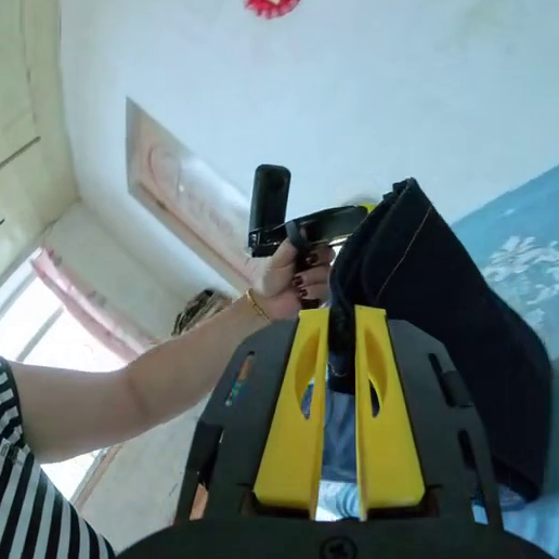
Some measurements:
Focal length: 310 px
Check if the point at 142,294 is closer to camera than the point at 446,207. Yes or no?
No.

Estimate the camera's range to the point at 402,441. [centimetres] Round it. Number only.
6

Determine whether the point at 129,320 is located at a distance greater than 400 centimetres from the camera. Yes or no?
No.

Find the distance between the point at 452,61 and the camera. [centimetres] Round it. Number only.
63

